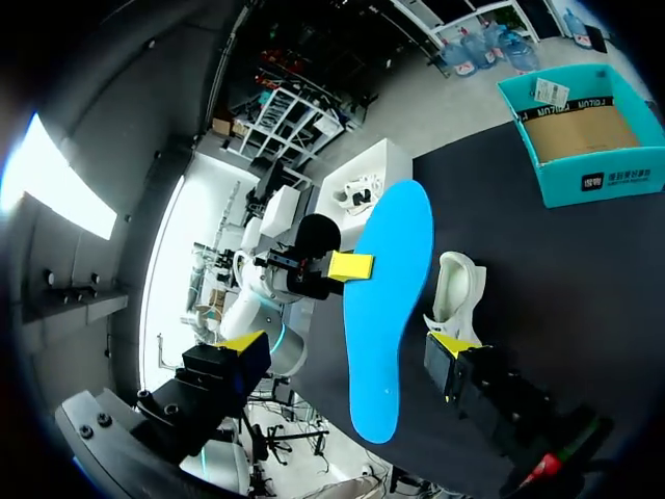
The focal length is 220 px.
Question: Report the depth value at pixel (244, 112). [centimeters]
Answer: 284.1 cm

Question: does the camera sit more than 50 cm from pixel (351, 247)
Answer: yes

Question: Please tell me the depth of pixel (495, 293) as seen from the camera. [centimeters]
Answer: 38.6 cm

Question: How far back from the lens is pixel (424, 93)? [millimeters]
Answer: 1982 mm

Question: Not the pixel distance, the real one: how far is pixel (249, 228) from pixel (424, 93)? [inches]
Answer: 103.9 in

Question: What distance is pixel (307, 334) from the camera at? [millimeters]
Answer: 929 mm

